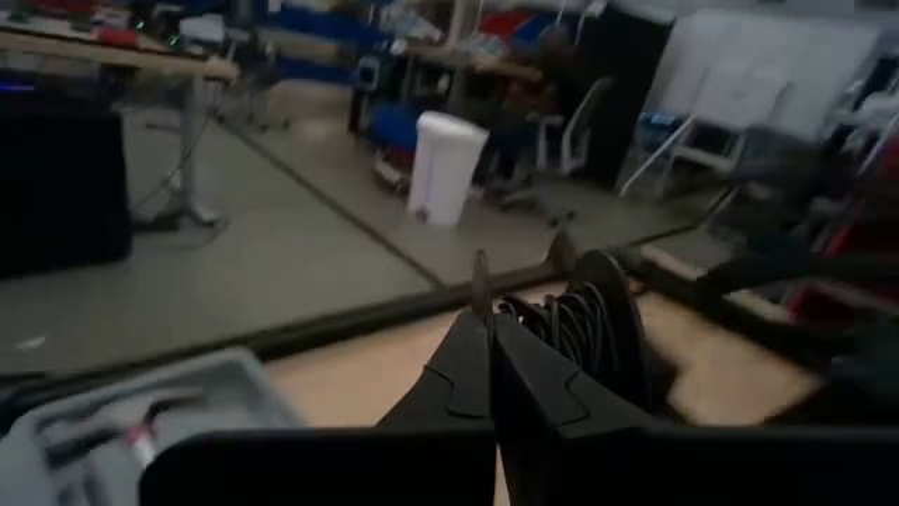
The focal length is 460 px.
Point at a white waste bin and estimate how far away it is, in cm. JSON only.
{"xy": [451, 138], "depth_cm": 273.6}
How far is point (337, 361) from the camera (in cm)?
36.3
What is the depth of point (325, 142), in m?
4.251
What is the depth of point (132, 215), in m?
2.134
